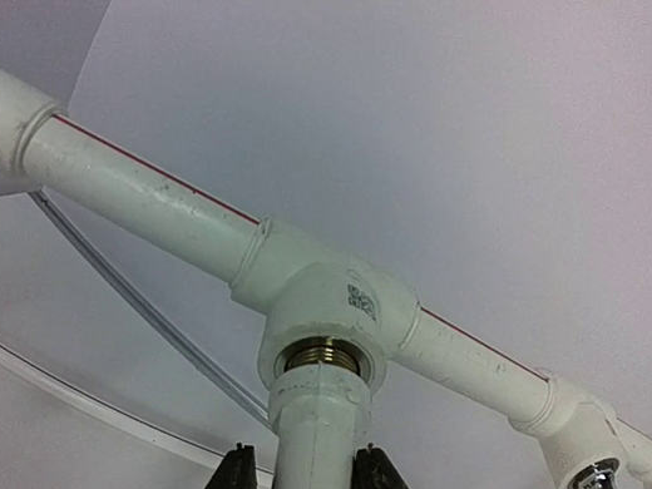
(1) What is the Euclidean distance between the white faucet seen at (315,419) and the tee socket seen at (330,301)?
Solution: Around 4.0 centimeters.
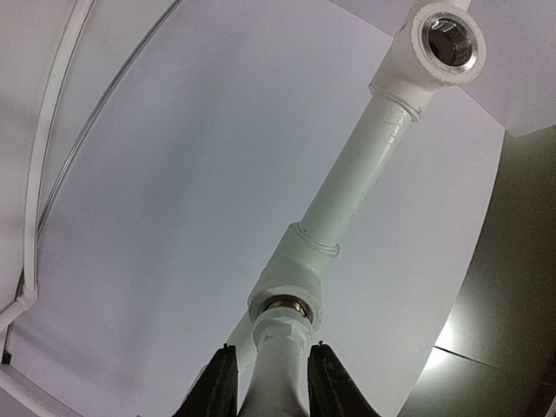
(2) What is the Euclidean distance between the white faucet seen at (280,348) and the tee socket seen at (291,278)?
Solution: Around 4.5 centimeters.
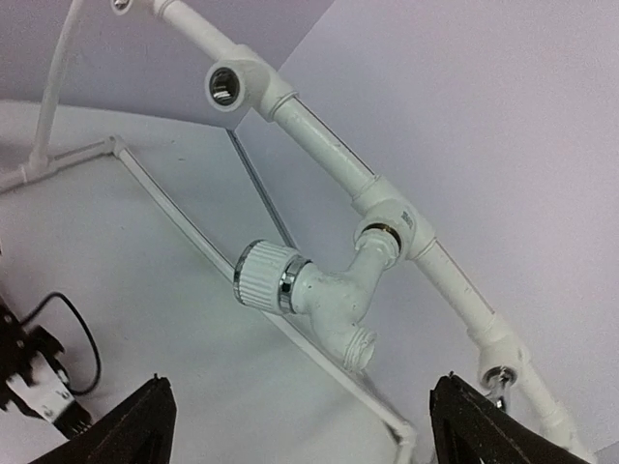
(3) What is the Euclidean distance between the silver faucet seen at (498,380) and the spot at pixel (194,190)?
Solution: Around 66.9 centimeters.
